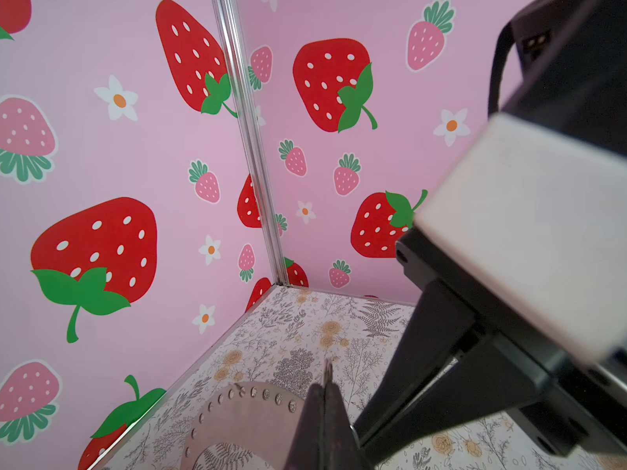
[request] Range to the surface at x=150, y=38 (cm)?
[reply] 50.3 centimeters
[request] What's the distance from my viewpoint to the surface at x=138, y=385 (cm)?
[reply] 48.6 centimeters
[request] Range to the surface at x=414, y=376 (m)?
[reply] 0.097 meters
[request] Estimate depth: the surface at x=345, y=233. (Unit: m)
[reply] 0.700 meters
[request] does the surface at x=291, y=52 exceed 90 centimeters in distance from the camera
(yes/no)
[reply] no
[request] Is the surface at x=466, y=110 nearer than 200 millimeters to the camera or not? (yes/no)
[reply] no
